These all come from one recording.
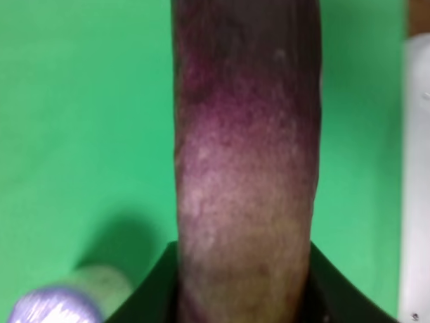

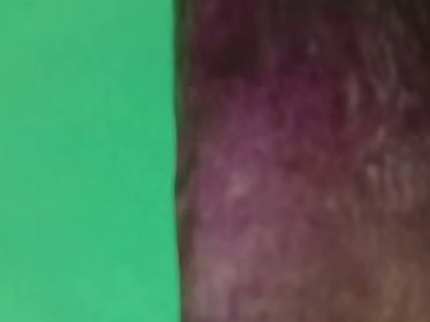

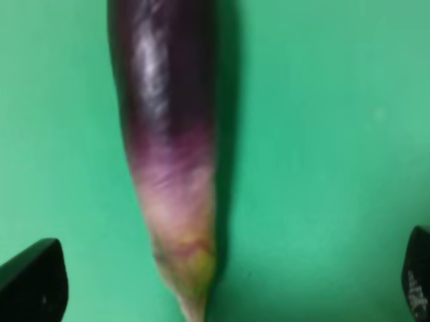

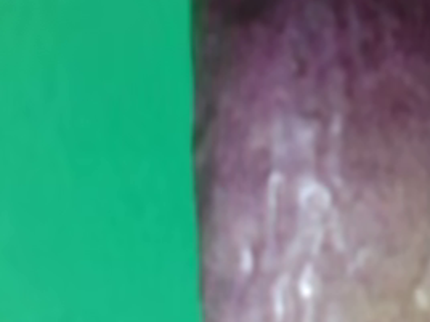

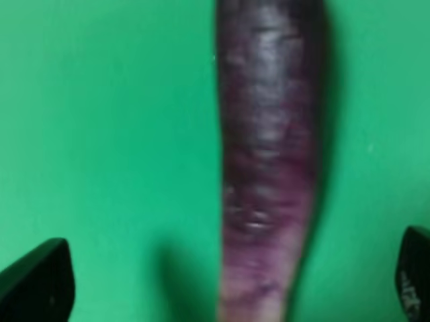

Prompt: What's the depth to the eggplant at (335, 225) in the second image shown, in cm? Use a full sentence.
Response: Along the camera's viewing axis, the eggplant at (335, 225) in the second image shown is 7.8 centimeters out.

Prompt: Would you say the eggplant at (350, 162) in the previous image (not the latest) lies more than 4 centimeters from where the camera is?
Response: yes

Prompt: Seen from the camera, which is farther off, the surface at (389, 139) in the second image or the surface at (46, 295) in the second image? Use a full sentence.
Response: Between the surface at (389, 139) in the second image and the surface at (46, 295) in the second image, the more distant from the lens is the surface at (46, 295) in the second image.

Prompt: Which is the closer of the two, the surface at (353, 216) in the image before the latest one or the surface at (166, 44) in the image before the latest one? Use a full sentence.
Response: Of the surface at (353, 216) in the image before the latest one and the surface at (166, 44) in the image before the latest one, nearest the camera position is the surface at (353, 216) in the image before the latest one.

